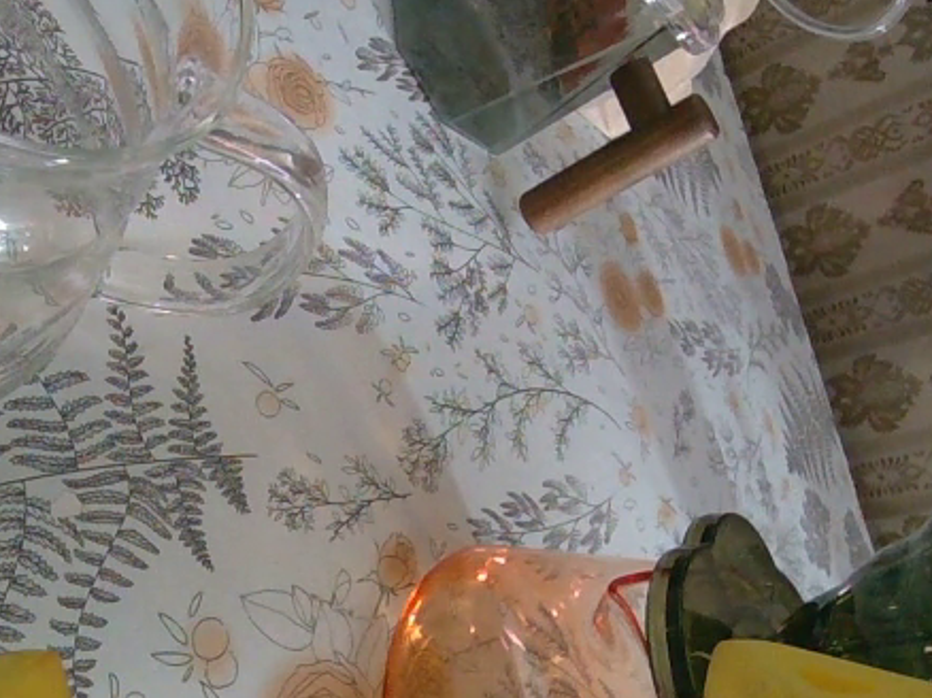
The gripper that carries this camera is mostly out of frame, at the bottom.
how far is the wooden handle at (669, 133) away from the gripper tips 273mm
